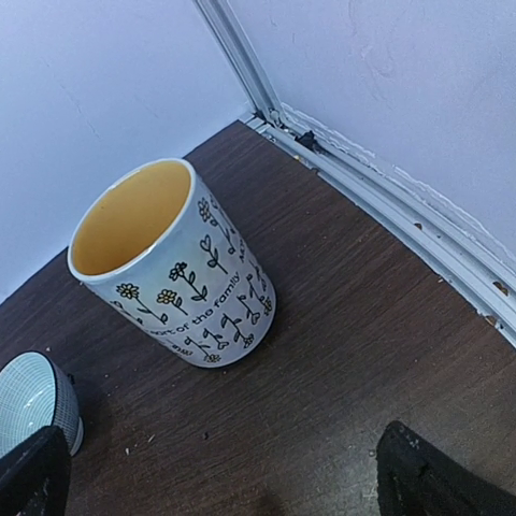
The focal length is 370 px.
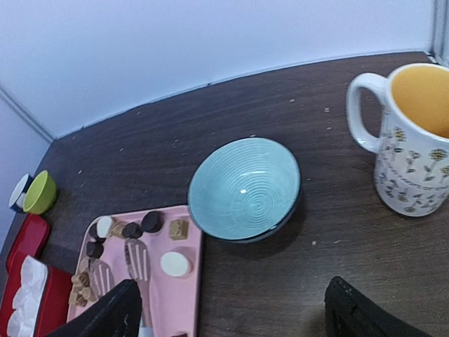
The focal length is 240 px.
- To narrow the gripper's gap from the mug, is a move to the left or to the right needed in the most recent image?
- Right.
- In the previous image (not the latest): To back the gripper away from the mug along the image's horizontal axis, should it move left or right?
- Right.
